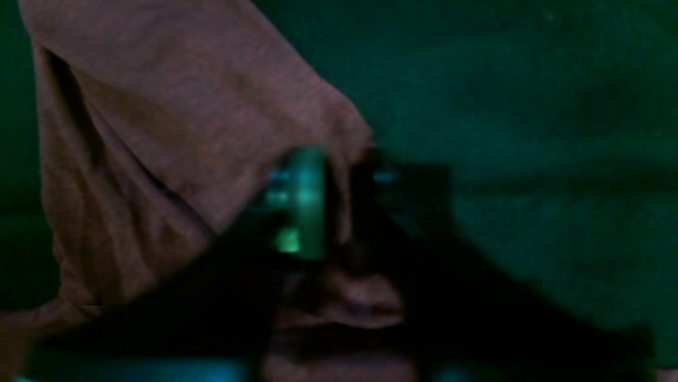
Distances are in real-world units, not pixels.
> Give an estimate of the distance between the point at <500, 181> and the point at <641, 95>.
0.055 meters
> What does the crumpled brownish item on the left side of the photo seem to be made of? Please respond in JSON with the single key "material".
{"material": "fabric"}
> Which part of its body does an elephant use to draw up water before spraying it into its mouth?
An elephant uses its trunk to draw up water.
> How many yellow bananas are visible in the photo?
None are visible.
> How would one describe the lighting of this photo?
The photo is dimly lit, with much of the scene appearing dark.
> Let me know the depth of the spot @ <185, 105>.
0.107 meters
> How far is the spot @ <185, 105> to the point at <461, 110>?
0.102 meters
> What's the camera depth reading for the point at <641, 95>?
0.101 meters
